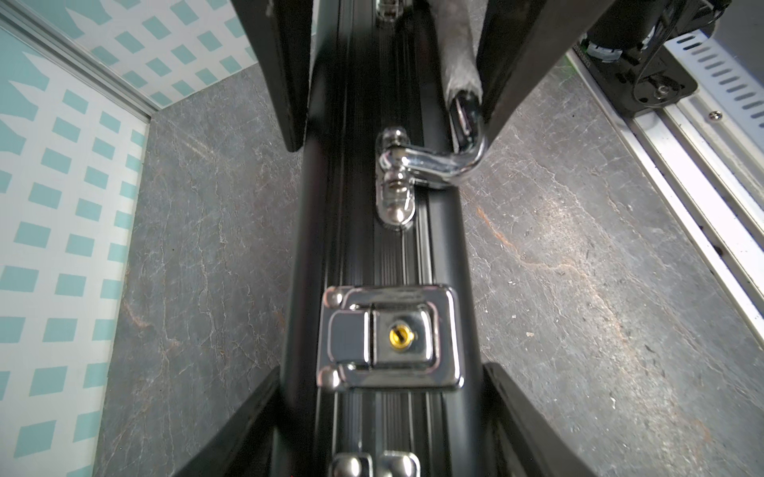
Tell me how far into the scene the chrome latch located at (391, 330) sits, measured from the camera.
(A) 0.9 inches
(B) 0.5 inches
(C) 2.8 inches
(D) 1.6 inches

C

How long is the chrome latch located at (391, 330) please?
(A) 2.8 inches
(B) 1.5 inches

B

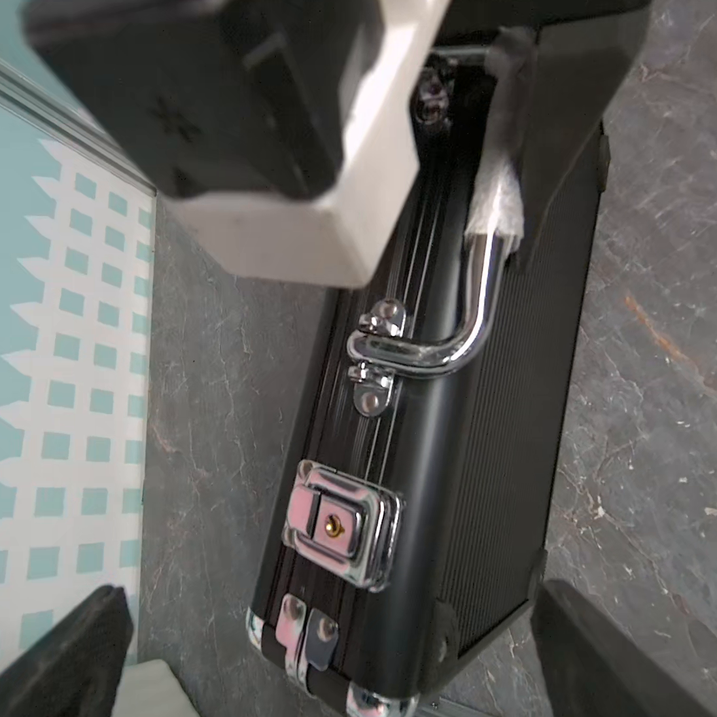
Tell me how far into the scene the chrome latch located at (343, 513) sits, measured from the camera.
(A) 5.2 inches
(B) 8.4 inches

A

